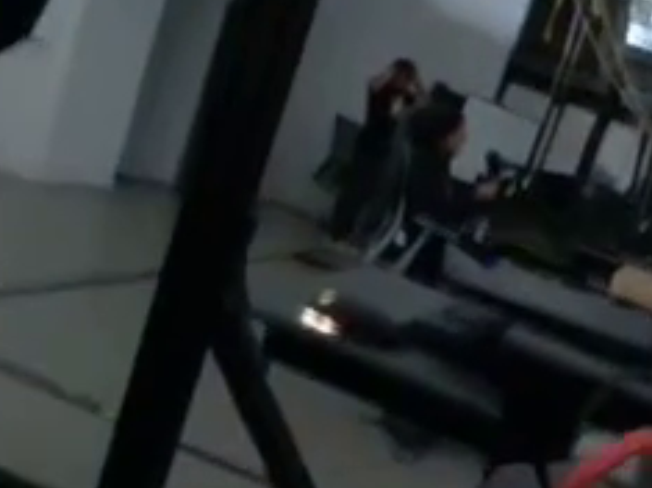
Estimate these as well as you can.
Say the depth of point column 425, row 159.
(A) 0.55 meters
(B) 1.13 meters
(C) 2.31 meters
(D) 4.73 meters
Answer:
D
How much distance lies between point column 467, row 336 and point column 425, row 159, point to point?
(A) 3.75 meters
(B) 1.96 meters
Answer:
A
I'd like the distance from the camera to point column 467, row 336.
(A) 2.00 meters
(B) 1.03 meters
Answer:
B
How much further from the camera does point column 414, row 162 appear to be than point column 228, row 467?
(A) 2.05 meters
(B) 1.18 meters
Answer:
A
